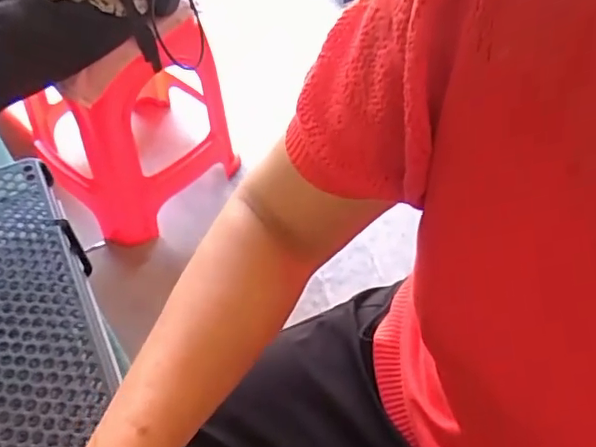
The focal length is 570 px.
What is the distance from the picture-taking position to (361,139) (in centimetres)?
29.0

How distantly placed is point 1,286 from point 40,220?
2.53 inches

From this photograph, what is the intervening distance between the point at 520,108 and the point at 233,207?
0.20 meters

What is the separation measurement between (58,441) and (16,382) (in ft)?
0.18

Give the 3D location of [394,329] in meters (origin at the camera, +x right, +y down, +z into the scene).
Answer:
(0.087, 0.095, 0.516)

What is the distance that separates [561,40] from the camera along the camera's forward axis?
0.21 metres

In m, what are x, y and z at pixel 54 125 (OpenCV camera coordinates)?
(-0.583, -0.235, 1.352)

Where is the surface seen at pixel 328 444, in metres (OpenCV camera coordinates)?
(0.027, 0.197, 0.516)

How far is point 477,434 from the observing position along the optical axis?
374 millimetres

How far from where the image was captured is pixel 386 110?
0.894 feet

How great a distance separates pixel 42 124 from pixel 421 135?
128.2cm

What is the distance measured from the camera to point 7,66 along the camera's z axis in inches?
36.72

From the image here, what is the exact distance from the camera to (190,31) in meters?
1.09

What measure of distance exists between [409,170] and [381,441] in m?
0.31

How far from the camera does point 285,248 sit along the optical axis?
0.37m

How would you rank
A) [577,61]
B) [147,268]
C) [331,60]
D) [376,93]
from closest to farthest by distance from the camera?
[577,61] < [376,93] < [331,60] < [147,268]

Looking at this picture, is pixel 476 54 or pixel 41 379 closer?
pixel 476 54

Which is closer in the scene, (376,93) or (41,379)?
(376,93)

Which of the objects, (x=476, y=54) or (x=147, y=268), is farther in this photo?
(x=147, y=268)

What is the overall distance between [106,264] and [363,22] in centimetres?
110.4

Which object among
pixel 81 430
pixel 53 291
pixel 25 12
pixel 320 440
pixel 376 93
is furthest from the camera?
pixel 25 12

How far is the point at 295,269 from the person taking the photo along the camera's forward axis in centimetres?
38.6

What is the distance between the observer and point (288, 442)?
1.730 feet
